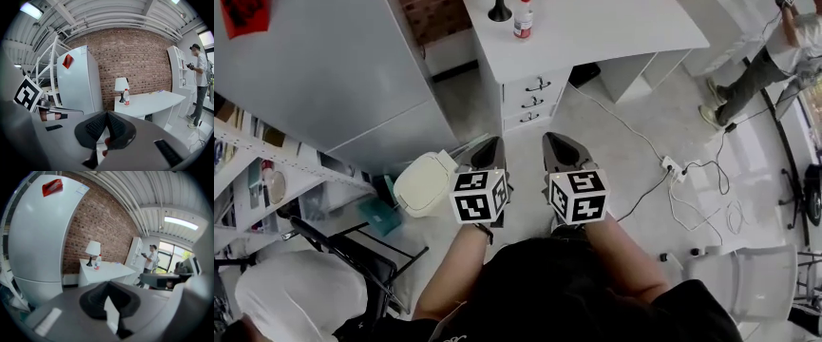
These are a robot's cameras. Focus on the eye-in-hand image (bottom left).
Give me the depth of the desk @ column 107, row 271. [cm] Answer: Close to 71 cm.
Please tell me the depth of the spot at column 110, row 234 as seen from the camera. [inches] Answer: The camera is 47 in from the spot at column 110, row 234.
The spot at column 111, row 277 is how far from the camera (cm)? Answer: It's roughly 58 cm from the lens.
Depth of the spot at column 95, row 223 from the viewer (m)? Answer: Maybe 0.88 m.
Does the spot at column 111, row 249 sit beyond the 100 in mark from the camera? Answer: no
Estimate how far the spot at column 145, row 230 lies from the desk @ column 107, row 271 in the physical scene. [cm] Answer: 314 cm
